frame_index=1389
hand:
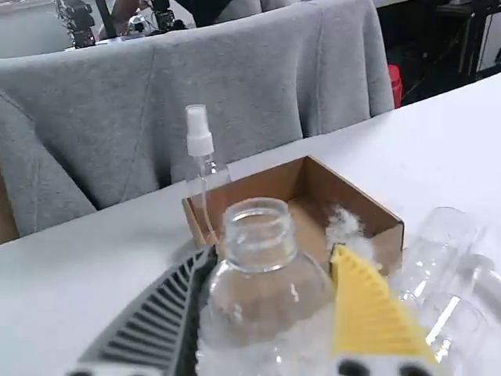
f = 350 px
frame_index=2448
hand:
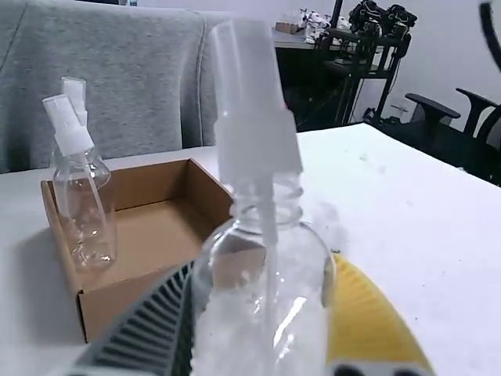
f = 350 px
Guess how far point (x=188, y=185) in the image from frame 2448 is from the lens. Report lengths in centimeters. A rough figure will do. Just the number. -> 41
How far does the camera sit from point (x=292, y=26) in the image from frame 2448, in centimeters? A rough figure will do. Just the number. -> 213
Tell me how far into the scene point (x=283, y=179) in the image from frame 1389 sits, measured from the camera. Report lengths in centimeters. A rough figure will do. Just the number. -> 41
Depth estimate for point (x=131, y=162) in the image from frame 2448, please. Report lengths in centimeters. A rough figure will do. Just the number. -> 48
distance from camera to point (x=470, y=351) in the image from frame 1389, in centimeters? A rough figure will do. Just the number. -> 24
